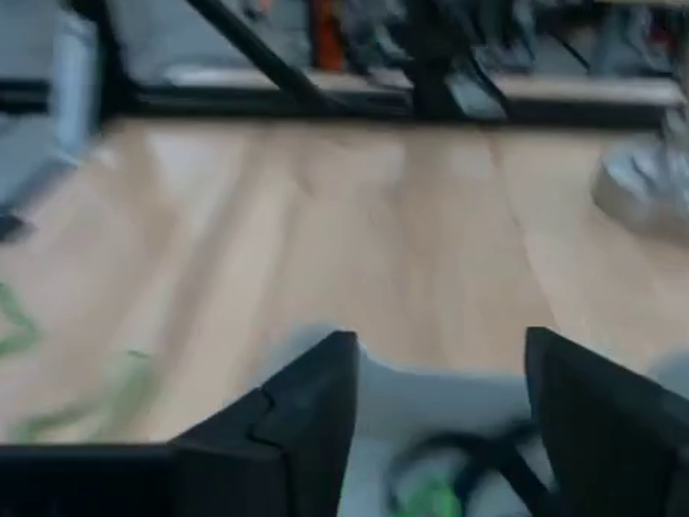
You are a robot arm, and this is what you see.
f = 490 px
In camera coordinates, the spot at (x=645, y=365) has a depth of 27.9 centimeters.
Comparing the spot at (x=52, y=486) with the spot at (x=278, y=209), the nearer to the camera is the spot at (x=52, y=486).
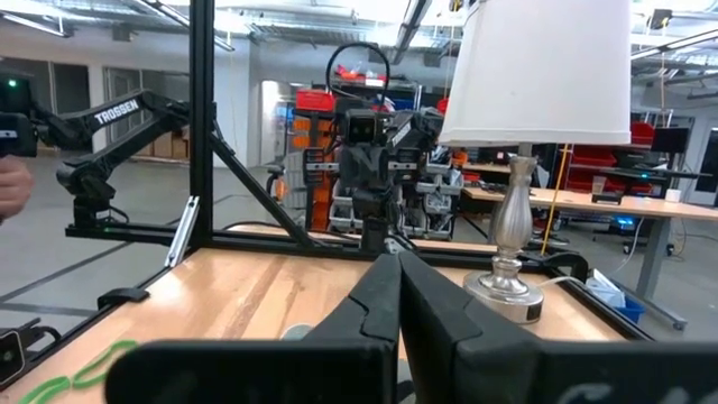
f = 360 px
In camera coordinates, the spot at (x=637, y=214) has a depth of 218.5 centimeters.
Comparing the spot at (x=445, y=267) with the spot at (x=682, y=44), the nearer to the camera is the spot at (x=445, y=267).
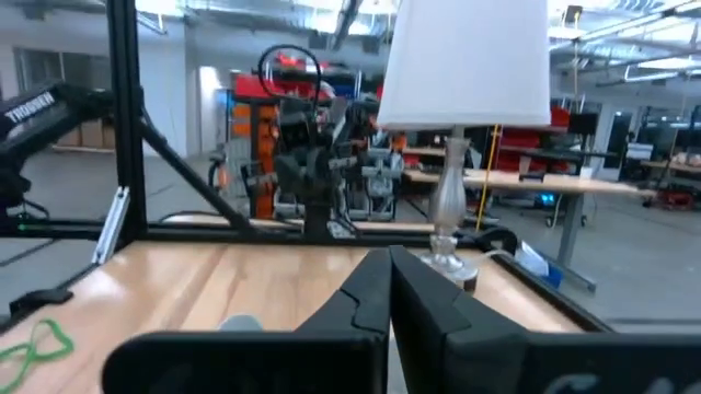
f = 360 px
In camera coordinates, the spot at (x=70, y=356) has a depth of 36.2 centimeters.
Comparing the spot at (x=576, y=127) with the spot at (x=325, y=290), the nearer to the camera is the spot at (x=325, y=290).
